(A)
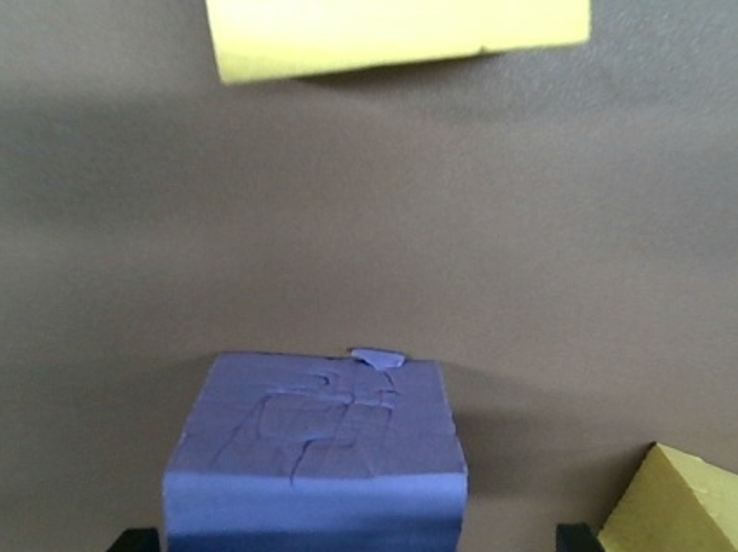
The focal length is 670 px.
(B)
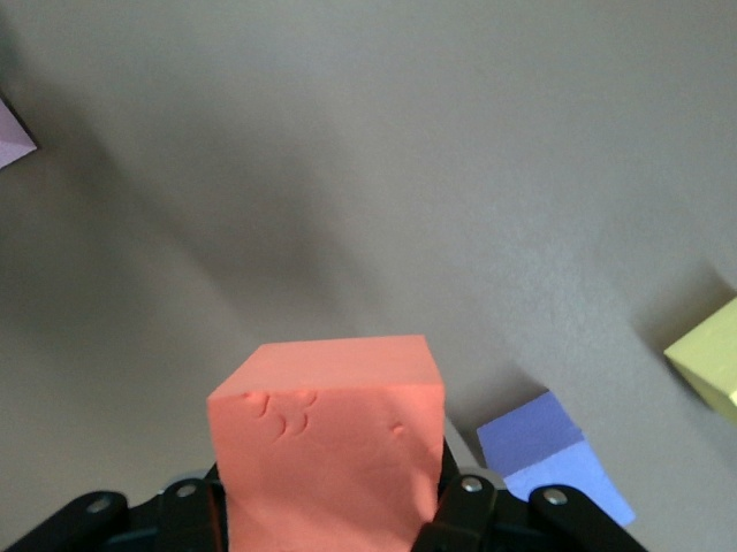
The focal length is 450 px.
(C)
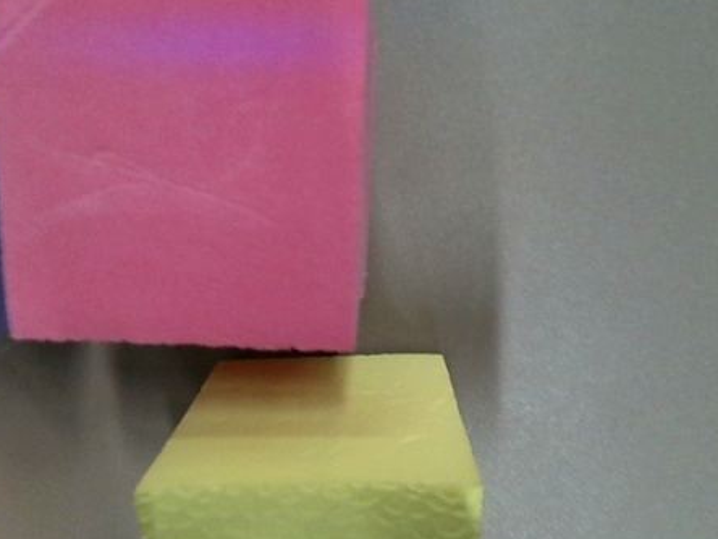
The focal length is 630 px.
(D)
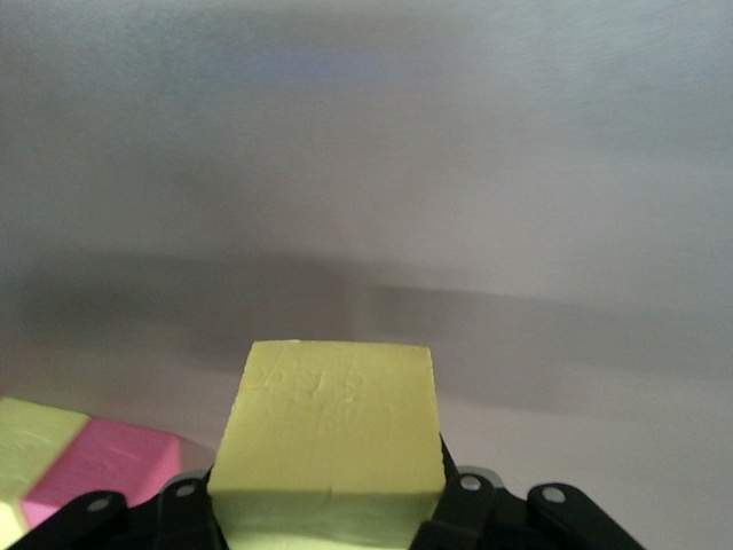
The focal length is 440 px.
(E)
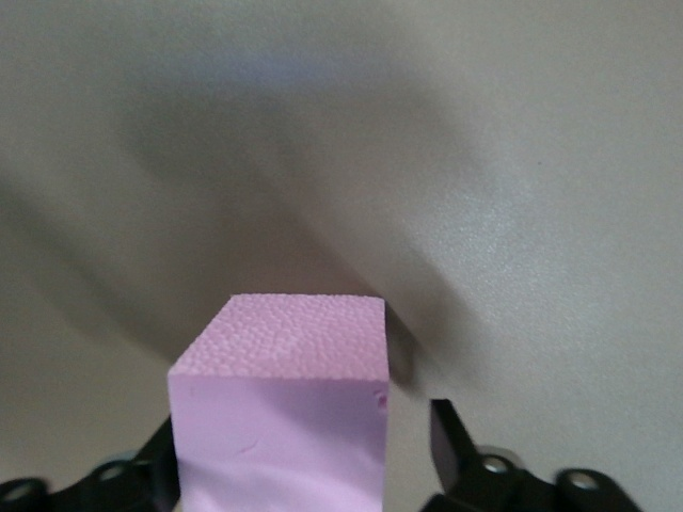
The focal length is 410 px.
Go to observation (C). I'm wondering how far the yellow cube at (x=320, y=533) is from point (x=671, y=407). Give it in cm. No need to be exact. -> ~11 cm
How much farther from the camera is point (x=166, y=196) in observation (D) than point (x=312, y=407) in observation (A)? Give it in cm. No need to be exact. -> 4 cm
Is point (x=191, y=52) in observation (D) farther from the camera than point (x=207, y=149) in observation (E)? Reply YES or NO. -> YES
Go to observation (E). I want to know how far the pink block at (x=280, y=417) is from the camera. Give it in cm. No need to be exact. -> ~11 cm
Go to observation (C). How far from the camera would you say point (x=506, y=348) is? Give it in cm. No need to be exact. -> ~17 cm
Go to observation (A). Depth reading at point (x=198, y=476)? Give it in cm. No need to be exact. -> ~14 cm
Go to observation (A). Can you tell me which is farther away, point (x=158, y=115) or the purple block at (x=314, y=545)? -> Point (x=158, y=115)
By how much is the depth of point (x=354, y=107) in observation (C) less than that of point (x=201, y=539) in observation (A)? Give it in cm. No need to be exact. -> 4 cm
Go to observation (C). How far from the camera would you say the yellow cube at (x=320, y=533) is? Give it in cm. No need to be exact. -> ~10 cm
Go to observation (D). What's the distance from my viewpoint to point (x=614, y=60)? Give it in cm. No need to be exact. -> ~16 cm
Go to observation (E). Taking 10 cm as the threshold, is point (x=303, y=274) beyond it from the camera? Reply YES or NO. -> YES
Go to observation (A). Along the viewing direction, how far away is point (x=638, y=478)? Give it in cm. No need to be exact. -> ~20 cm
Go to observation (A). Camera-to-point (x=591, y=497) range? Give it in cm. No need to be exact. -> ~20 cm
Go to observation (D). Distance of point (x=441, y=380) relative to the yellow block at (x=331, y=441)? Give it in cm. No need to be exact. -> ~13 cm
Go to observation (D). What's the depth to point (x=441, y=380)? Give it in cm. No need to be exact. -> ~24 cm
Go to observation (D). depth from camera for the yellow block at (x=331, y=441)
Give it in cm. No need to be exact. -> ~12 cm
